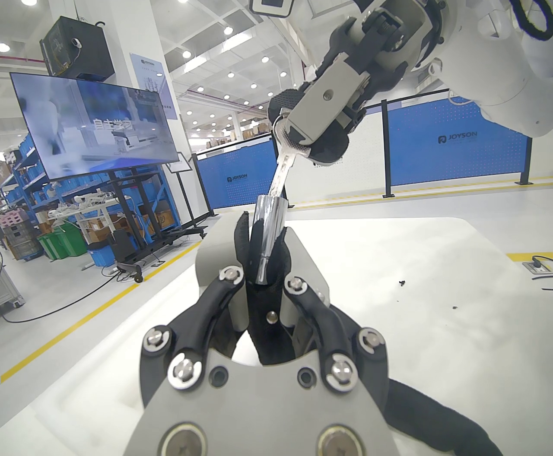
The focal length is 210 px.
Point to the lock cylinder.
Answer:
(268, 219)

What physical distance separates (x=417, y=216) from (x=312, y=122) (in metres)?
2.41

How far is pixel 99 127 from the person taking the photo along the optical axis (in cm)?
181.6

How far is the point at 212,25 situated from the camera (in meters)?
3.39

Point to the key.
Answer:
(282, 173)

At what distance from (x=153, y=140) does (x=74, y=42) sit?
1291 millimetres

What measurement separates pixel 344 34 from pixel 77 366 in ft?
1.47

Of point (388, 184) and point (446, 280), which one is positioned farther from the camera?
point (388, 184)

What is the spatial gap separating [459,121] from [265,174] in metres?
2.49

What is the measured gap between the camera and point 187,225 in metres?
3.46

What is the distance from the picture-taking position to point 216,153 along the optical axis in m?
3.62

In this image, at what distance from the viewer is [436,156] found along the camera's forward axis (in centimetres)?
239.4

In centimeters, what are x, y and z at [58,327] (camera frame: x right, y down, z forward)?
(-156.0, 73.0, 145.0)

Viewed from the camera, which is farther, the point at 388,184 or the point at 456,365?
the point at 388,184

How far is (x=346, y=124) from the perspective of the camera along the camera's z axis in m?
0.14

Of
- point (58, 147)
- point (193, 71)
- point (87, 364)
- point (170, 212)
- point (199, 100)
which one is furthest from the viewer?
point (199, 100)

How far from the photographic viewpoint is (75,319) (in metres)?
1.53

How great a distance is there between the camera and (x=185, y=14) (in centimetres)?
299.9

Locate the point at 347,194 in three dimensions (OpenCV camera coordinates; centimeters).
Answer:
(121.8, -54.0, 301.1)
